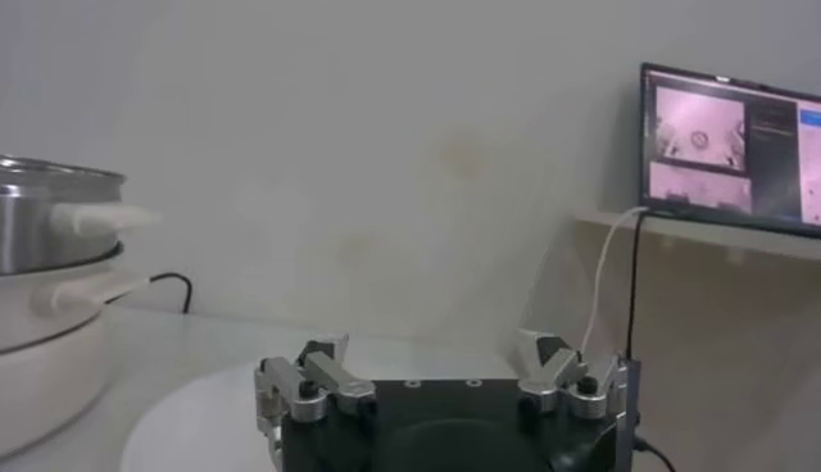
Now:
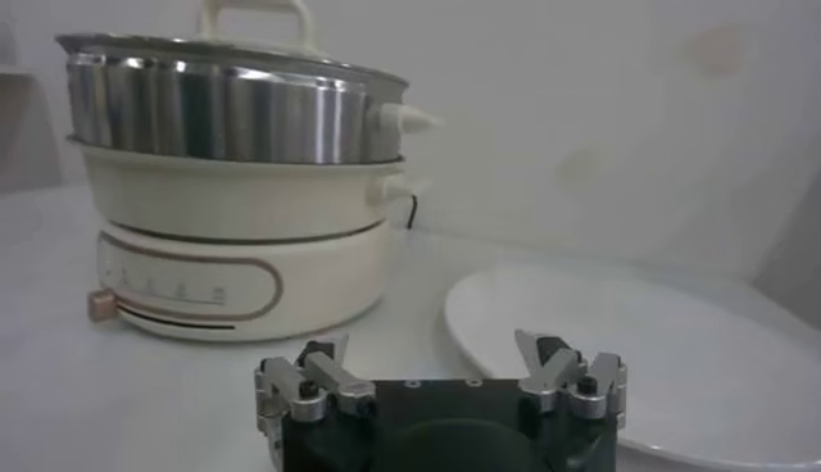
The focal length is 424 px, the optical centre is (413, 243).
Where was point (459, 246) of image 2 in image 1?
[231, 334]
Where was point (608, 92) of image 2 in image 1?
[378, 185]
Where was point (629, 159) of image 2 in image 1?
[399, 246]
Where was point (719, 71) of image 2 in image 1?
[465, 173]
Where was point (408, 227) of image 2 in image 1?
[184, 311]
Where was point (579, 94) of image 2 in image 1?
[352, 184]
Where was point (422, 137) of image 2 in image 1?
[198, 218]
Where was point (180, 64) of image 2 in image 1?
out of view
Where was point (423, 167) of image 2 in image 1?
[200, 248]
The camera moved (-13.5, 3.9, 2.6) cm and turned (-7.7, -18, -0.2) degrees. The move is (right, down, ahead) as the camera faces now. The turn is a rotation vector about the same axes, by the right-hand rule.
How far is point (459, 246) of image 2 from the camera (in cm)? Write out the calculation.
In image 1: (231, 334)
Lens distortion: small
Corrected for the turn = (231, 334) rotated by (7.7, 18, 0.2) degrees = (376, 270)
Disparity in x = 376 - 459 = -83 px
Pixels from centre = 376 - 413 = -37 px
Depth = (focal length * move right - pixels from centre * move ahead) / disparity = (424 * (-13.5) - (-37) * 2.6) / (-83) = (-5724 - (-96.2)) / (-83) = -5627.8 / (-83) = 67.8 cm
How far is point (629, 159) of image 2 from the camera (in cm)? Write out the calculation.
In image 1: (399, 246)
Lens distortion: small
Corrected for the turn = (399, 246) rotated by (7.7, 18, 0.2) degrees = (536, 187)
Disparity in x = 536 - 629 = -93 px
Pixels from centre = 536 - 413 = 123 px
Depth = (focal length * move right - pixels from centre * move ahead) / disparity = (424 * (-13.5) - 123 * 2.6) / (-93) = (-5724 - 319.8) / (-93) = -6043.8 / (-93) = 65.0 cm
